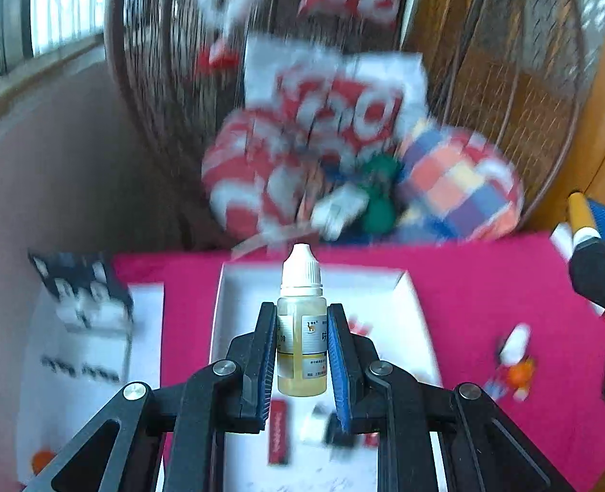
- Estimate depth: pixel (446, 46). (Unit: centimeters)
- Estimated at 72.7 centimeters.
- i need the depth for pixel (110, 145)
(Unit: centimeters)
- Roughly 49.7 centimeters.
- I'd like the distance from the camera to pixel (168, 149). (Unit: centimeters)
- Estimated at 39.5 centimeters.
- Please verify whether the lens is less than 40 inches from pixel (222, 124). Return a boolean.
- true
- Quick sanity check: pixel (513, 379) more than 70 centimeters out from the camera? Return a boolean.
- false
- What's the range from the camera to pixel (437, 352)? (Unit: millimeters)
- Pixel (437, 352) sits about 356 millimeters away.
